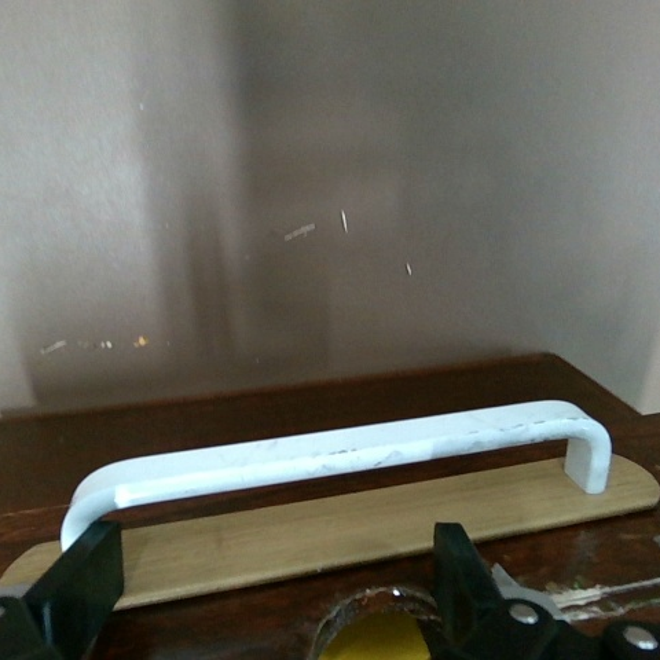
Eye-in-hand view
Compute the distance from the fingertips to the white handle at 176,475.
The gap is 4.2 cm.
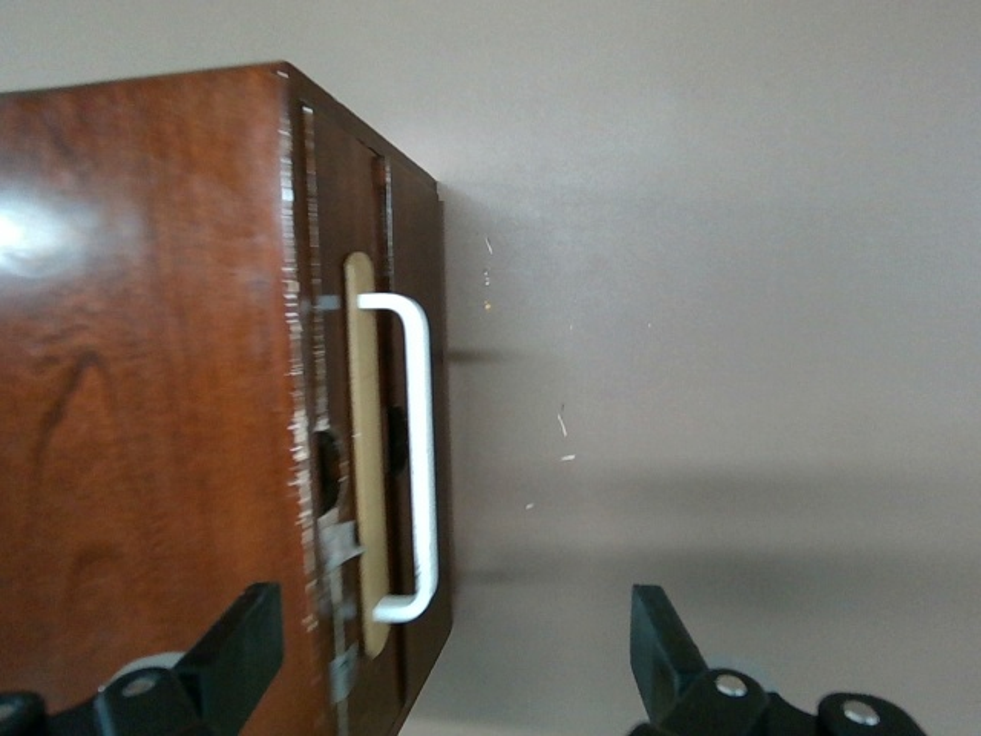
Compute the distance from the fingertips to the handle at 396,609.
The gap is 14.1 cm.
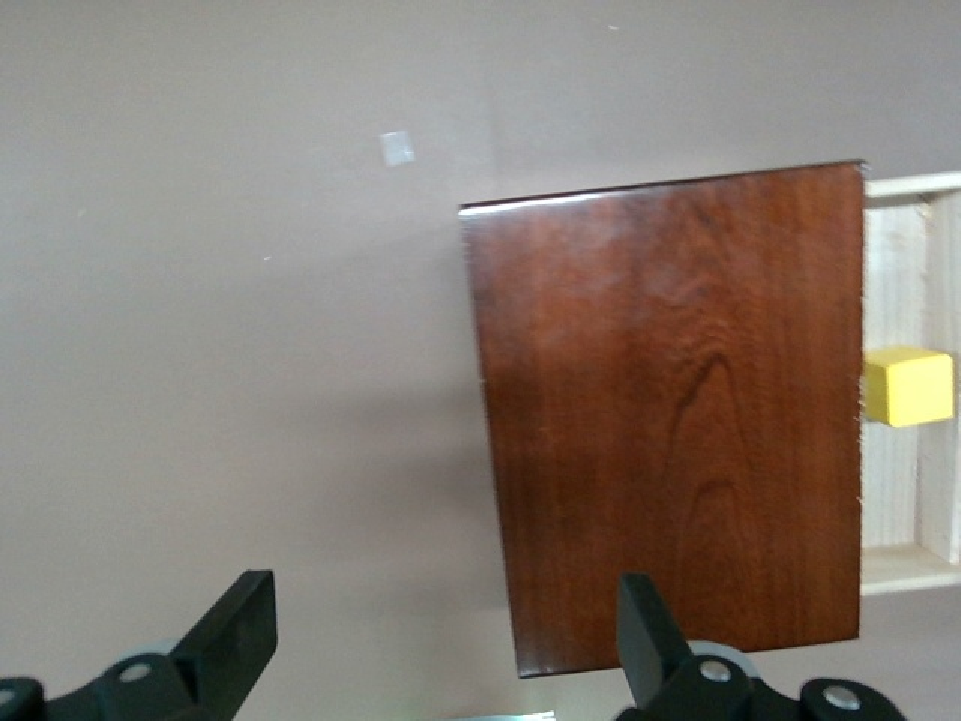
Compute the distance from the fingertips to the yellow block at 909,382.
The gap is 43.7 cm.
